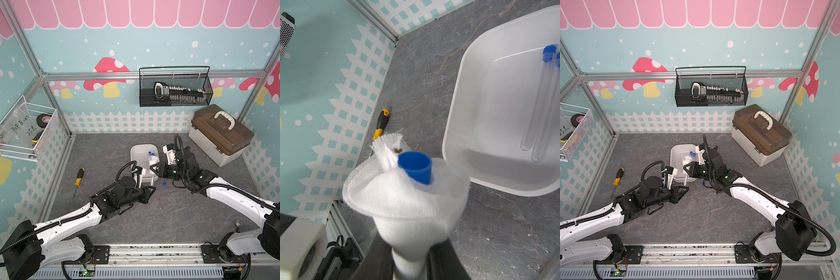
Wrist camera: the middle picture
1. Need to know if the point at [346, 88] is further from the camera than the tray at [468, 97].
yes
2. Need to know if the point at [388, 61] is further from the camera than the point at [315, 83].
yes
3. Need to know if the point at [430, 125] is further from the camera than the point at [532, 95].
yes
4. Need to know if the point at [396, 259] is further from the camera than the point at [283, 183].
no
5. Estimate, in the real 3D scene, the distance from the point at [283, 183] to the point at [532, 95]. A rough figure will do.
The real-world distance between the point at [283, 183] and the point at [532, 95] is approximately 74cm.
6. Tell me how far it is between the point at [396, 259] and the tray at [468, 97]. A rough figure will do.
The vector from the point at [396, 259] to the tray at [468, 97] has a length of 30cm.
